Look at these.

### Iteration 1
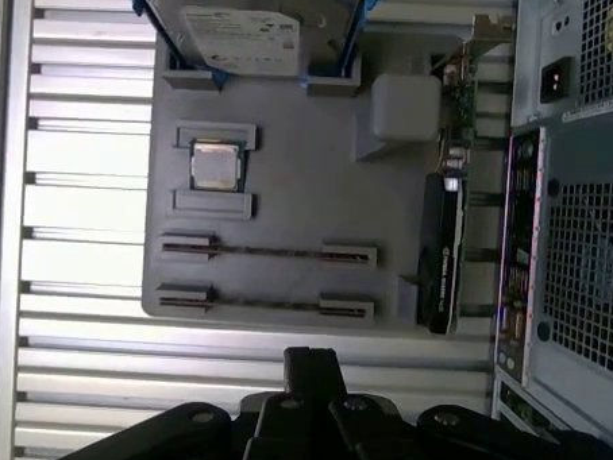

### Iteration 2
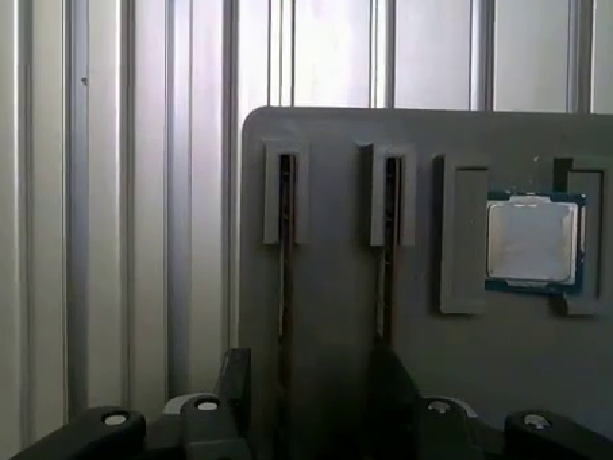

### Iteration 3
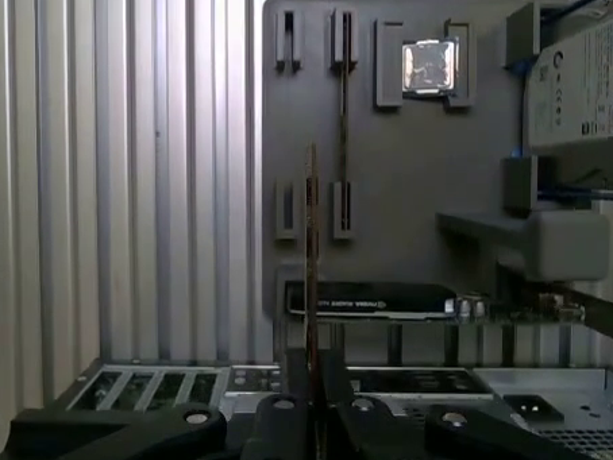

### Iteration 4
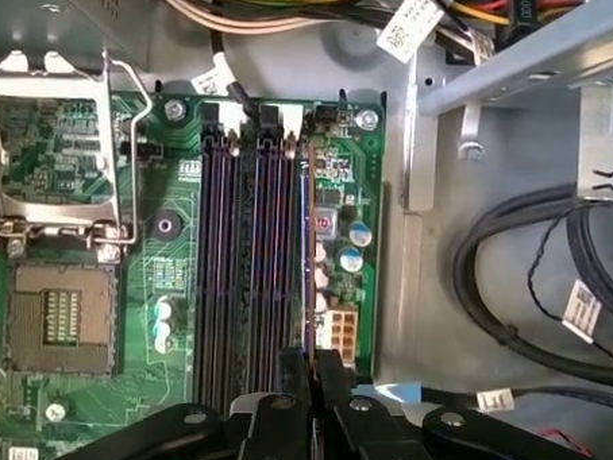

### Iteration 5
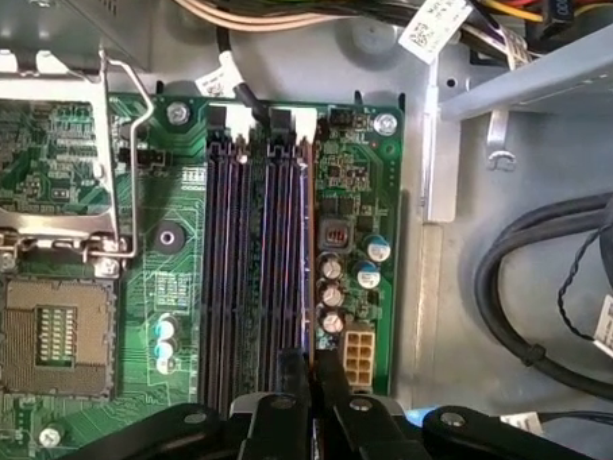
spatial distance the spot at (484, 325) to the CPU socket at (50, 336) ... 16 cm.
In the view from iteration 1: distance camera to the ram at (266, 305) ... 36 cm.
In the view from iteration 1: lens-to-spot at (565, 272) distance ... 30 cm.
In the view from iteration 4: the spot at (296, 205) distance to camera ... 20 cm.
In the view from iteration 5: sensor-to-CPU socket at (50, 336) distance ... 19 cm.
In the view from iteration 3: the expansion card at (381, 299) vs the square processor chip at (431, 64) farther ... The square processor chip.
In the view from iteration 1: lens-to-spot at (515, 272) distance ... 35 cm.
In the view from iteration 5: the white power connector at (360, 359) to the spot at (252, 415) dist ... 8 cm.
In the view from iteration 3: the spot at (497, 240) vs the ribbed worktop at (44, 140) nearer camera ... The spot at (497, 240).
